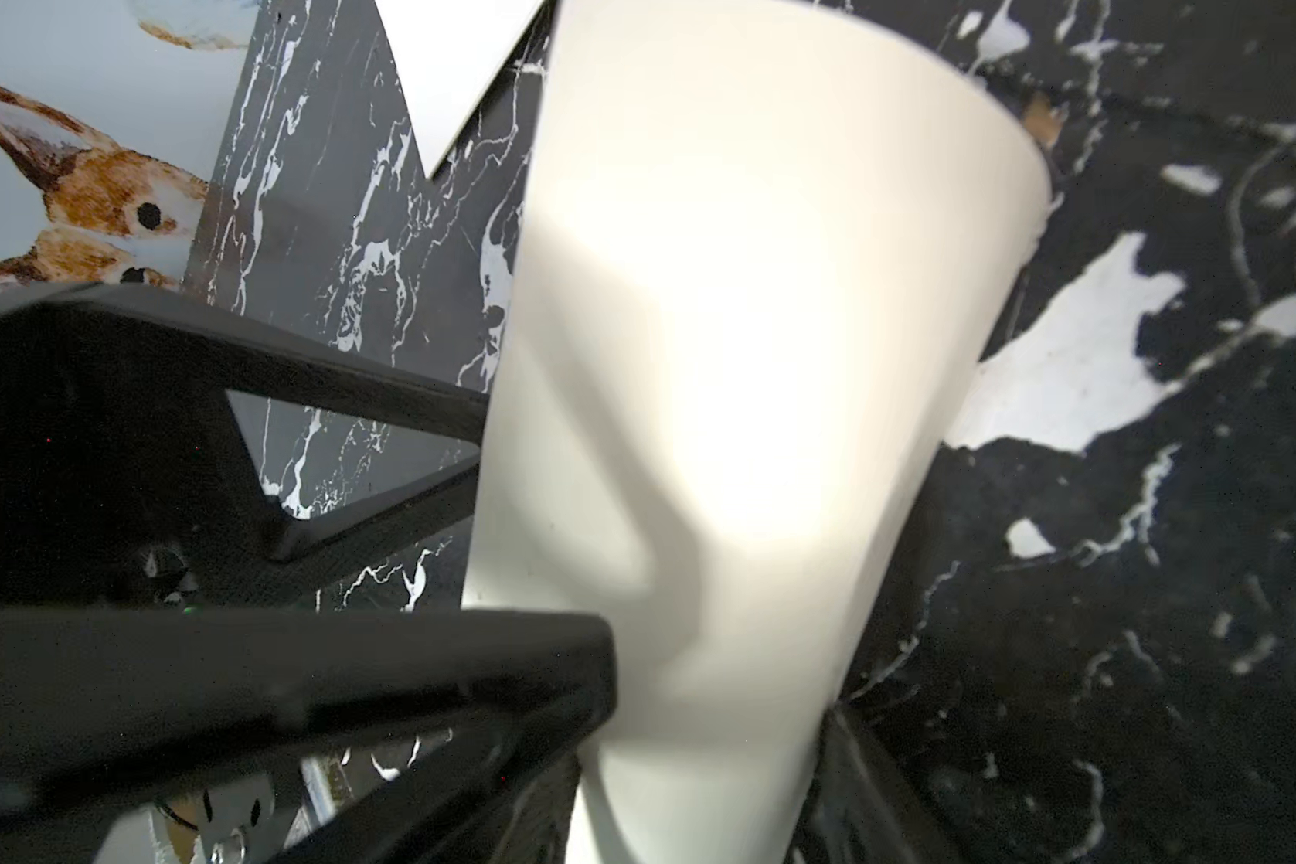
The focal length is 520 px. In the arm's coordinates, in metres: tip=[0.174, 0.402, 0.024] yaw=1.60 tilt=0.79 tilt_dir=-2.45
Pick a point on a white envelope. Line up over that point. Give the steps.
White envelope: pixel (457, 12)
Spot straight below the gripper: (741, 707)
Error right in the image ≈ -0.112 m
Error up in the image ≈ 0.204 m
Image right, in the arm's axes = (cos(yaw), sin(yaw)) = (cos(1.60), sin(1.60)) = (-0.029, 1.000)
Image up, in the arm's axes = (-sin(yaw), cos(yaw)) = (-1.000, -0.029)
Move = error right × image right + error up × image up = -0.112 × (-0.029, 1.000) + 0.204 × (-1.000, -0.029) = (-0.201, -0.118) m
Goal = tip + move = (0.174, 0.402) + (-0.201, -0.118) = (-0.027, 0.284) m
Distance to move = √((-0.201)² + (-0.118)²) = 0.233 m
Lined up before moving (within 0.02 m)? 0.233 ≥ 0.02, so no
